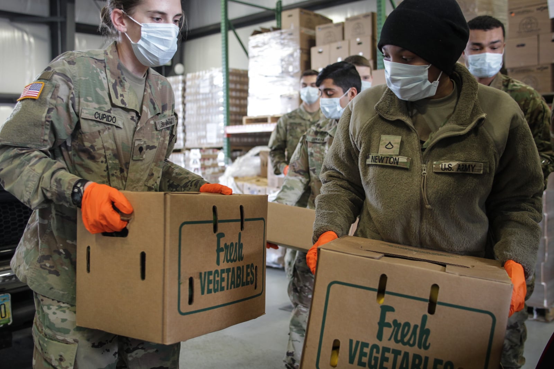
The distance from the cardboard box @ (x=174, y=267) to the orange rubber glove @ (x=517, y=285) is 0.81 m.
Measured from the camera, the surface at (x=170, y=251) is 1.80 m away.
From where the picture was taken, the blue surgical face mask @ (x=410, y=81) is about 1.94 m away.
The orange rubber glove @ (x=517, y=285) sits 1.74 m from the camera.
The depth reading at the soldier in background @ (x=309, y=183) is 3.29 m.
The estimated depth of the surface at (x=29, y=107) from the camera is 1.91 m.
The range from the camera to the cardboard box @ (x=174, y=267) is 1.81 m.
